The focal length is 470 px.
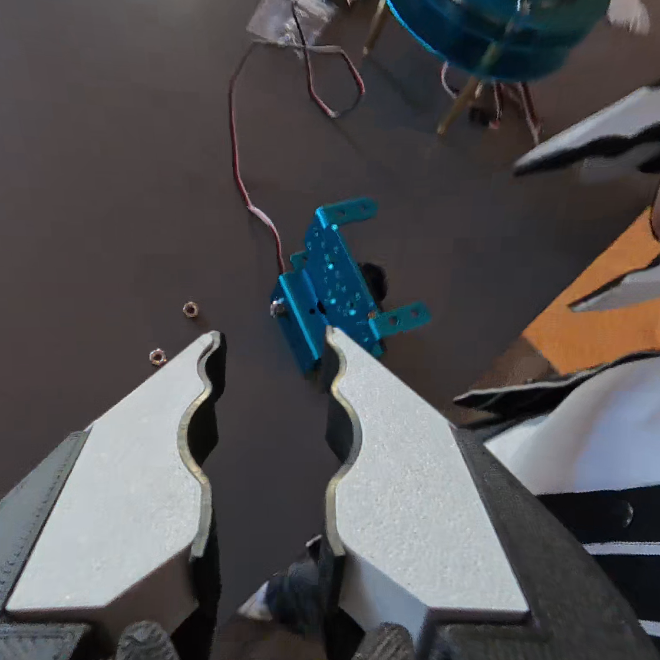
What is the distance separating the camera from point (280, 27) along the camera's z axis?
1.022 feet

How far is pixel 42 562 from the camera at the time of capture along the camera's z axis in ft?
0.202

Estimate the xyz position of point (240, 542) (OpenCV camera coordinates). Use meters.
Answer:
(-0.038, 0.090, 0.186)

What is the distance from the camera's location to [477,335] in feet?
0.884

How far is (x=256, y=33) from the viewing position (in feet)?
1.003

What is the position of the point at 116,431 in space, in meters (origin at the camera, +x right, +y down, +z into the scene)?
(-0.043, 0.021, 0.088)

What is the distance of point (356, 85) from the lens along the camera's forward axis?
12.51 inches

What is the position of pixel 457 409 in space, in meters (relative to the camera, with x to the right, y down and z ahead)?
(0.067, 0.046, 0.265)

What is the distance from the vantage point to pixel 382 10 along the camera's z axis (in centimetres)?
30.6

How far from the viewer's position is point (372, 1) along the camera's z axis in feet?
1.166

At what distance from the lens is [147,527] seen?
2.71 inches

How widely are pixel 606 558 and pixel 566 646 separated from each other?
228 mm

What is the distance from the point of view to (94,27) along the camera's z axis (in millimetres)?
270
